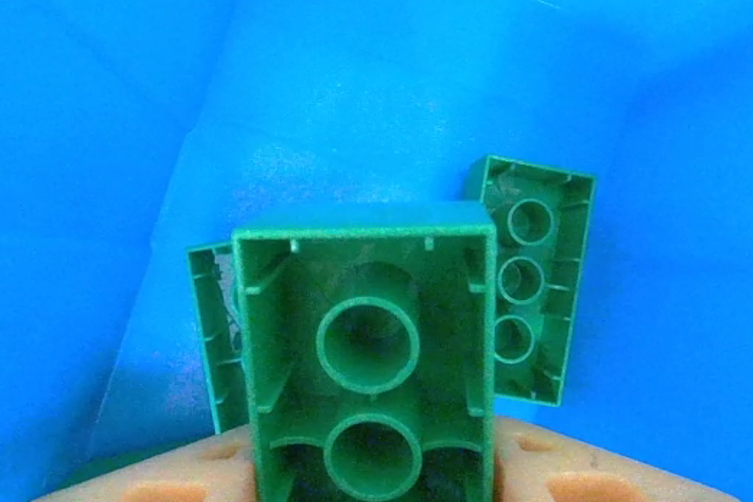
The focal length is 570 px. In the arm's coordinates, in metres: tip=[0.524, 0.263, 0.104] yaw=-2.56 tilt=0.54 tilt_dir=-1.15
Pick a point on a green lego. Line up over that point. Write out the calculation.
Green lego: at (212, 261)
Spot straight below the gripper: (379, 447)
Gap right in the image ≈ -0.040 m
Gap up in the image ≈ 0.034 m
Image right, in the arm's axes = (cos(yaw), sin(yaw)) = (cos(-2.56), sin(-2.56)) = (-0.836, -0.549)
Image up, in the arm's axes = (-sin(yaw), cos(yaw)) = (0.549, -0.836)
Move = gap right × image right + gap up × image up = -0.040 × (-0.836, -0.549) + 0.034 × (0.549, -0.836) = (0.052, -0.006) m
Goal = tip + move = (0.524, 0.263) + (0.052, -0.006) = (0.576, 0.257) m
Distance to move = √(0.052² + (-0.006)²) = 0.052 m
Lined up to begin with (within 0.02 m)? 0.052 ≥ 0.02, so no
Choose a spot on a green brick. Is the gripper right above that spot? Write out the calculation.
Green brick: at (368, 299)
Spot straight below the gripper: (379, 447)
Gap right in the image ≈ -0.004 m
Gap up in the image ≈ 0.025 m
Image right, in the arm's axes = (cos(yaw), sin(yaw)) = (cos(-2.56), sin(-2.56)) = (-0.836, -0.549)
Image up, in the arm's axes = (-sin(yaw), cos(yaw)) = (0.549, -0.836)
Move = gap right × image right + gap up × image up = -0.004 × (-0.836, -0.549) + 0.025 × (0.549, -0.836) = (0.017, -0.019) m
Goal = tip + move = (0.524, 0.263) + (0.017, -0.019) = (0.541, 0.244) m
Distance to move = √(0.017² + (-0.019)²) = 0.025 m
Lined up (within 0.02 m)? 0.025 ≥ 0.02, so no
